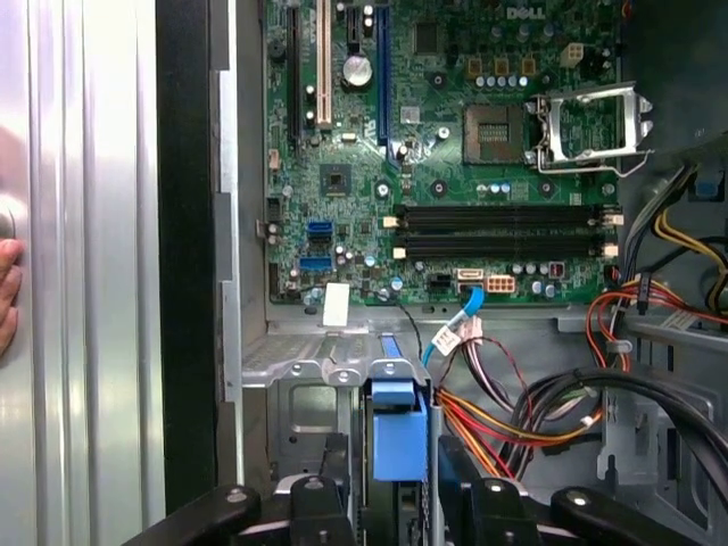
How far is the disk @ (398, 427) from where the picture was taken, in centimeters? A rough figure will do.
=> 17
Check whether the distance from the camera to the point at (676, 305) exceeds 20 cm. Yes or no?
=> Yes.
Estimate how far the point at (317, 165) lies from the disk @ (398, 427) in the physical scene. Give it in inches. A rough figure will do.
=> 8
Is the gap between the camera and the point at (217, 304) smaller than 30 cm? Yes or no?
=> Yes.
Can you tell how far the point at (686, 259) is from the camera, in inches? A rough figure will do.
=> 13
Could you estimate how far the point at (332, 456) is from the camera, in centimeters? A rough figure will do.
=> 12
